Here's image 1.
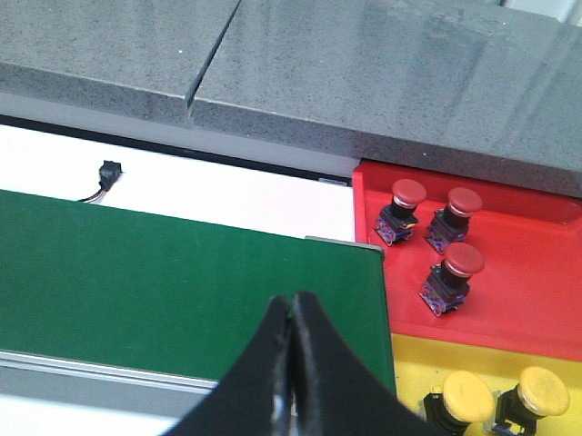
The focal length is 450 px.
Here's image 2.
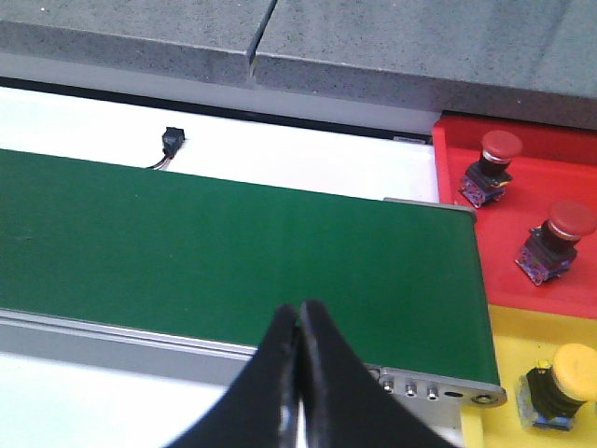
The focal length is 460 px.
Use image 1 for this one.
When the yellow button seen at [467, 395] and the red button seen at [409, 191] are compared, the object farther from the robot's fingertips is the red button.
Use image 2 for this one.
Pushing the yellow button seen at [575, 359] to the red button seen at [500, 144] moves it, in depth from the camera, farther
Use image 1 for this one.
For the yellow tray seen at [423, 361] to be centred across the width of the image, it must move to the left.
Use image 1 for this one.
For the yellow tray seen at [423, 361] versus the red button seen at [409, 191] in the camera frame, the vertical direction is down.
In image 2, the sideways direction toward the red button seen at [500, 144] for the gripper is right.
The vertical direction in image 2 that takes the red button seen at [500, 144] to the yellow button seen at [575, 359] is down.
